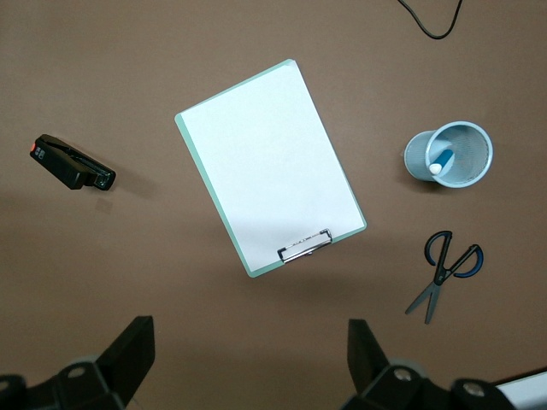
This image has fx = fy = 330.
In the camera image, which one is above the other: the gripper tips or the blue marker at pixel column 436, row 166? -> the blue marker at pixel column 436, row 166
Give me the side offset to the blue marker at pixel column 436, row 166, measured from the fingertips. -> 22.3 cm right
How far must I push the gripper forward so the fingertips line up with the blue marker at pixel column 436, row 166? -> 27.5 cm
